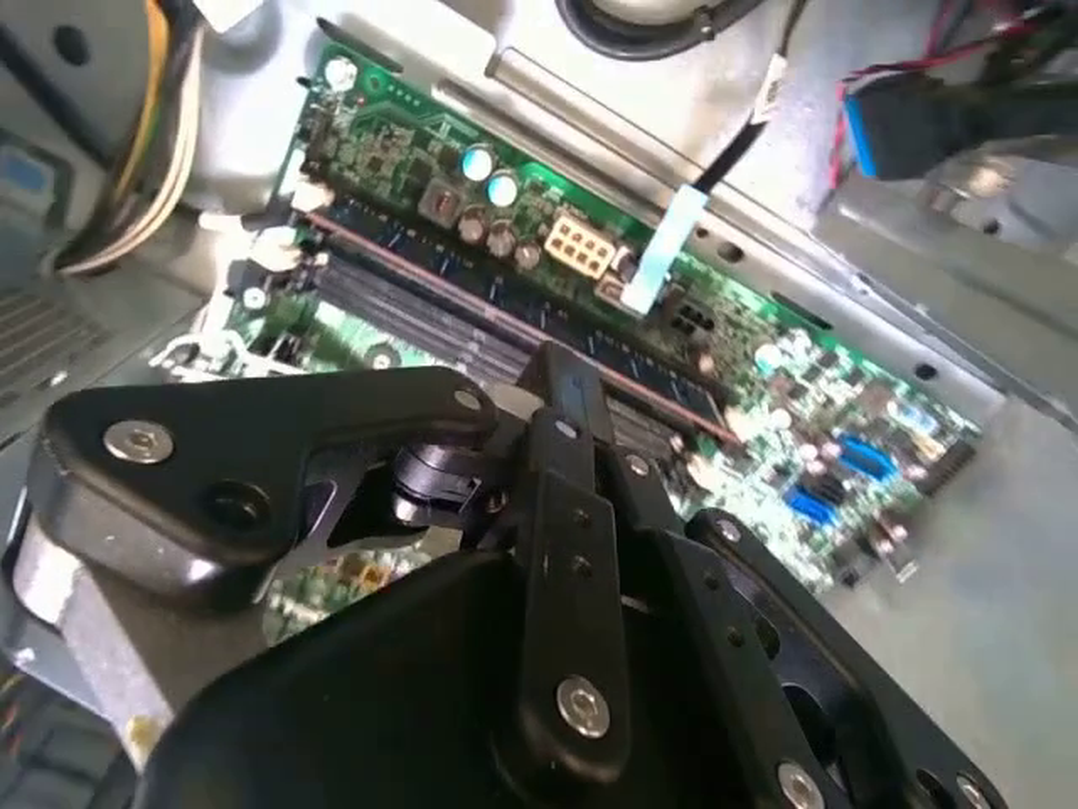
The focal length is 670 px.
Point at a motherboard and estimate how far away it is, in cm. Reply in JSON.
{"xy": [447, 248], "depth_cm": 19.1}
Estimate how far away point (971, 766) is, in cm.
8.2
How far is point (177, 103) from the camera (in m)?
0.188
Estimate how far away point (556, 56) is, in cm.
19.1
